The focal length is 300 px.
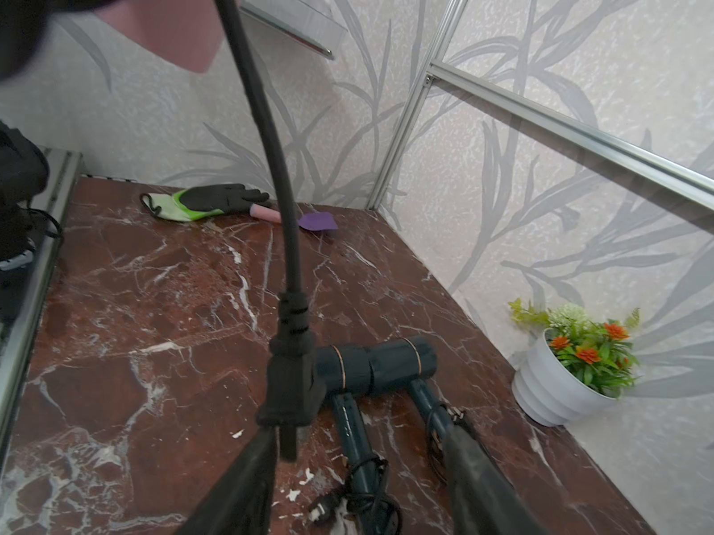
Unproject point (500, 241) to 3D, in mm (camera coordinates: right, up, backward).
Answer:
(316, 54, -665)

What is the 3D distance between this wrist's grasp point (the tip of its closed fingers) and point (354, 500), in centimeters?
25.7

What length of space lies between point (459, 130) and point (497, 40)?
0.182 m

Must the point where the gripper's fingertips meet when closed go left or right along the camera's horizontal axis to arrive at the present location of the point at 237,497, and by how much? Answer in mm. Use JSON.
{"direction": "left", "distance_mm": 27}

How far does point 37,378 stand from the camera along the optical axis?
299 millimetres

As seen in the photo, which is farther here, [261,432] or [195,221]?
[195,221]

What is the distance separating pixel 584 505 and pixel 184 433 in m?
0.541

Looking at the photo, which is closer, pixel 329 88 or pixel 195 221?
pixel 195 221

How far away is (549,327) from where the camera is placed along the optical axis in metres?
0.542

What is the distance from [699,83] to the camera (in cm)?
42.8

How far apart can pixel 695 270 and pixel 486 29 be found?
1.982 ft

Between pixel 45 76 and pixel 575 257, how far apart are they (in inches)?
38.67

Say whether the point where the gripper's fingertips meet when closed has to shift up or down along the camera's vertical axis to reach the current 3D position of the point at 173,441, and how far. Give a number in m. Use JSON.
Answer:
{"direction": "down", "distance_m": 0.112}

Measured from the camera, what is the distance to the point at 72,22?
19.58 inches

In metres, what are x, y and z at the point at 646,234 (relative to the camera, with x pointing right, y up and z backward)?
(0.457, 0.048, -0.473)

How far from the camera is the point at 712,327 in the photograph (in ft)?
1.371

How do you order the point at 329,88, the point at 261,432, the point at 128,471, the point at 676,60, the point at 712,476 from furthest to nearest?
the point at 329,88
the point at 676,60
the point at 712,476
the point at 128,471
the point at 261,432

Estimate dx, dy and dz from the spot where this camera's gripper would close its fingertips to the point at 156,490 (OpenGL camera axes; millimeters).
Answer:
(-182, -136, -174)

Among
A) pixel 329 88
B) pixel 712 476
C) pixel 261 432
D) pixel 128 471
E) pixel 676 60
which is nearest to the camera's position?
pixel 261 432

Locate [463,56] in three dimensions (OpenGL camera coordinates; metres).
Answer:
(0.260, 0.482, -0.738)

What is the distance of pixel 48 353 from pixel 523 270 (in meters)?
0.744

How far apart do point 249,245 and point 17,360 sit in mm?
334

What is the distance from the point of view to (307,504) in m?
0.304

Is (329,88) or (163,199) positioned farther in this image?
(329,88)

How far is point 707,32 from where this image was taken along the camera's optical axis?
0.421 m

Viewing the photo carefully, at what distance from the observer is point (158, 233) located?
51.3cm

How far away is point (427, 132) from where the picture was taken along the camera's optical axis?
82.8 cm
